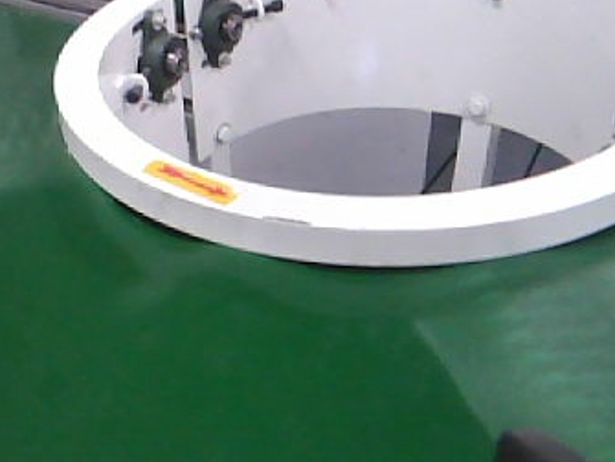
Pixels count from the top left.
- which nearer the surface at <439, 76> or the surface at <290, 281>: surface at <290, 281>
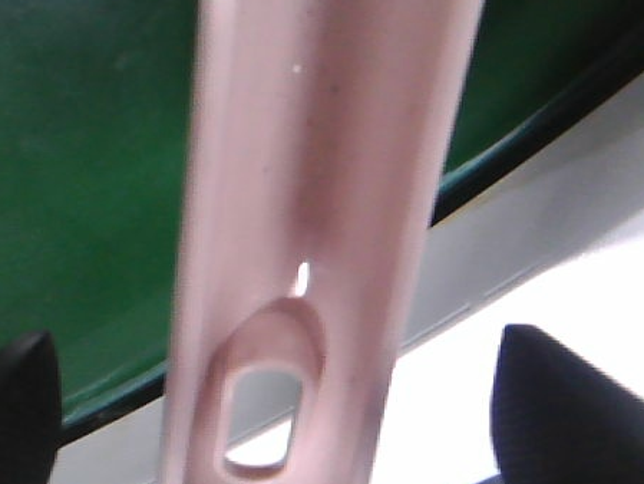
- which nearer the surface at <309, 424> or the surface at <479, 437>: surface at <309, 424>
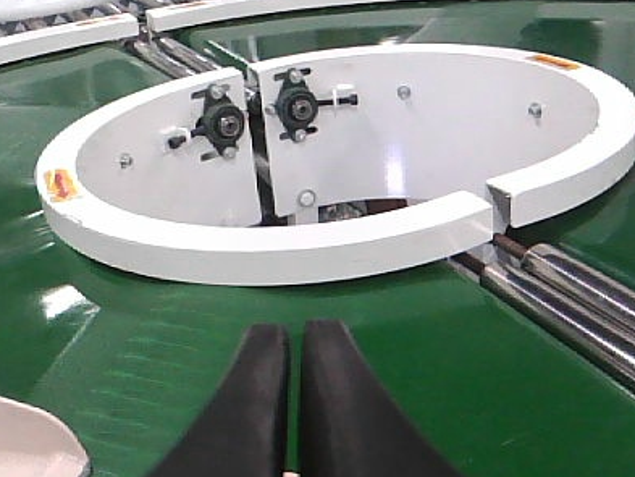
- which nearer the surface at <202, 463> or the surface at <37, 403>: surface at <202, 463>
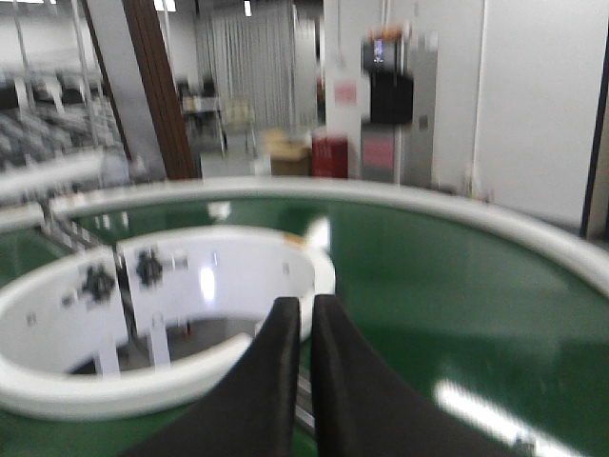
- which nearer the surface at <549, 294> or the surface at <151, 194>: surface at <549, 294>
